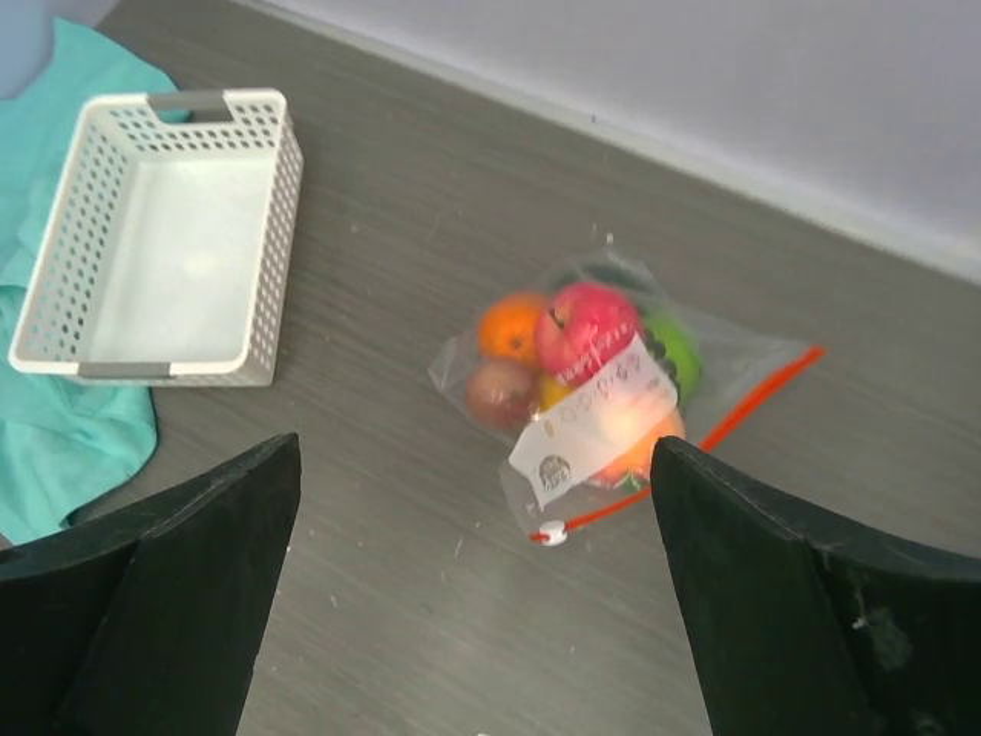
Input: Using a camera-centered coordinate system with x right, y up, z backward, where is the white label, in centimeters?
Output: (8.3, -2.6, -40.0)
